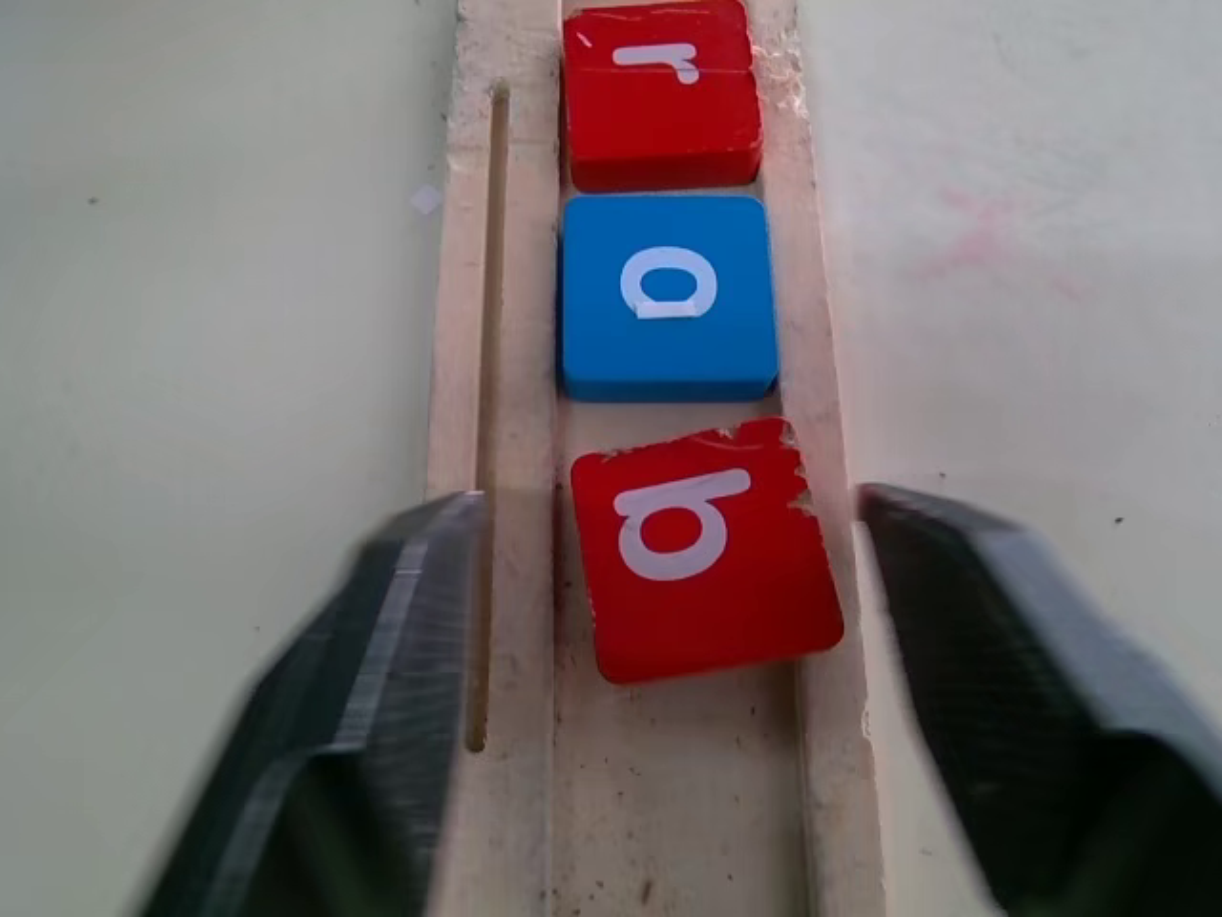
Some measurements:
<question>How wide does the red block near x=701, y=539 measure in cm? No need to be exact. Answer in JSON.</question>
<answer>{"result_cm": 3}</answer>
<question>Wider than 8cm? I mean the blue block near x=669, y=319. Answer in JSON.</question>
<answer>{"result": false}</answer>
